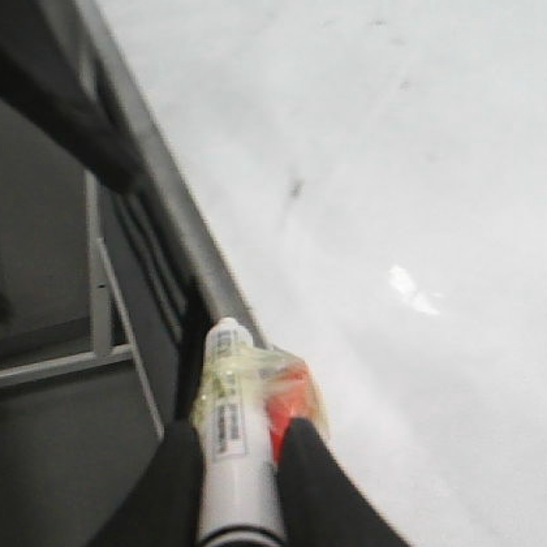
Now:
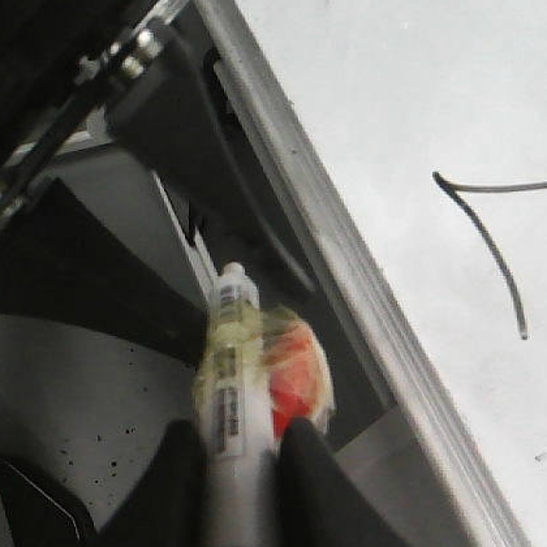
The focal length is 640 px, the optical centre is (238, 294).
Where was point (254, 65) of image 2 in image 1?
[218, 275]
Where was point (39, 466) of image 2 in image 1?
out of view
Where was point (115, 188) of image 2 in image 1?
[111, 407]
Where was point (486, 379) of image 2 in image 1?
out of view
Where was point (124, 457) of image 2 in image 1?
out of view
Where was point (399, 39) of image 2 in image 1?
[339, 252]
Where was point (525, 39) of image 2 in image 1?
[443, 250]
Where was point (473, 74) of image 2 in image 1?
[402, 280]
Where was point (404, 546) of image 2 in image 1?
on the gripper
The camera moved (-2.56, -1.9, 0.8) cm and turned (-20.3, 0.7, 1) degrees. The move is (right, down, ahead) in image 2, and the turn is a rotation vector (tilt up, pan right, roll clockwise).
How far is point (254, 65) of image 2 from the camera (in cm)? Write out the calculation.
Same point in image 1: (218, 275)
Lens distortion: small
Without the rotation = (218, 275) rotated by (20.3, -0.7, -1) degrees = (206, 36)
Parallax in x = 206 - 254 = -48 px
Pixels from centre = 206 - 238 = -32 px
Depth = (focal length * move right - pixels from centre * move ahead) / parallax = (640 * (-2.56) - (-32) * 0.8) / (-48) = (-1638.4 - (-25.6)) / (-48) = -1612.8 / (-48) = 33.6 cm
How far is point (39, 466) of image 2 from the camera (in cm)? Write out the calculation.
Same point in image 1: out of view, so can't triangulate
Estimated depth: about 109.9 cm
